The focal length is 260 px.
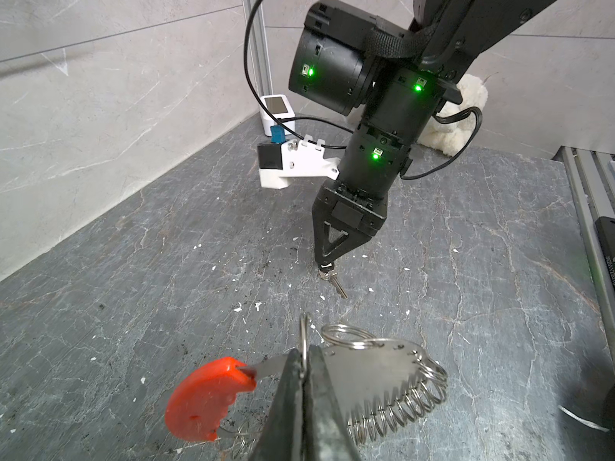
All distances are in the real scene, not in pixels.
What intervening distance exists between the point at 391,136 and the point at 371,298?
0.19 metres

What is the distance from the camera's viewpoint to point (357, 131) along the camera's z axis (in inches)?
9.06

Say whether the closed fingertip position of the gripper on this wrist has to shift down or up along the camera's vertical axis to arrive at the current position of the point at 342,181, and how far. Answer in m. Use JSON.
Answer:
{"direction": "up", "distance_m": 0.090}

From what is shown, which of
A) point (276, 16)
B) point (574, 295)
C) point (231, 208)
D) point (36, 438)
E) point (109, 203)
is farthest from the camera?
point (276, 16)

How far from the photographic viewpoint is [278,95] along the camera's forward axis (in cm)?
69.8

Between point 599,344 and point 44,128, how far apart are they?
755 mm

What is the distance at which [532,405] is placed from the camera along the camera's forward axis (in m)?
0.24

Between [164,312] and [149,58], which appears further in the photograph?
[149,58]

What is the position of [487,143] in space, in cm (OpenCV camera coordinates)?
(41.4, -18.8, 58.9)

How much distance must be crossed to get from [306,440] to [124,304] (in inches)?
14.23

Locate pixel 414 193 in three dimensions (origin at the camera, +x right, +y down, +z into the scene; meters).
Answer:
(0.189, -0.063, 0.455)

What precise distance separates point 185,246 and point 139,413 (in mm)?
206

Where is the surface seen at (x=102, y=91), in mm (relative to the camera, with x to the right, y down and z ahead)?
(-355, -225, 433)

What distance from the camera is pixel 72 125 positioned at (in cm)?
41.1

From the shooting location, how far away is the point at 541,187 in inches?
17.61

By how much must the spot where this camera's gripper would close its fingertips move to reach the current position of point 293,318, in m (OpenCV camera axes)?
(-0.016, 0.051, 0.215)

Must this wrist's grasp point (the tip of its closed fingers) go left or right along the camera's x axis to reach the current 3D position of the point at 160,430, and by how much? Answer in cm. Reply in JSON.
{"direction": "left", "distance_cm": 13.6}

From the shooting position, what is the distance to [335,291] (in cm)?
33.3

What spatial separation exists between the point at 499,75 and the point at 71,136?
0.79 m

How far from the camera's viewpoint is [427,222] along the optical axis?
0.41 meters

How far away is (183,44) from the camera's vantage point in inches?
20.98

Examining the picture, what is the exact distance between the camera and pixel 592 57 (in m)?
0.44

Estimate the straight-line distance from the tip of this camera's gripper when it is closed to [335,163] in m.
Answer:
0.20

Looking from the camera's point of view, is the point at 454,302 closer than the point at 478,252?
Yes

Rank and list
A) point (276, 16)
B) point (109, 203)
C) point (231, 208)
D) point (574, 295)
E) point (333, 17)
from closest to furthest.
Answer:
point (333, 17) < point (574, 295) < point (231, 208) < point (109, 203) < point (276, 16)

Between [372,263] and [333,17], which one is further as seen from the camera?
[372,263]

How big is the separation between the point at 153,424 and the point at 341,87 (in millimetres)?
332
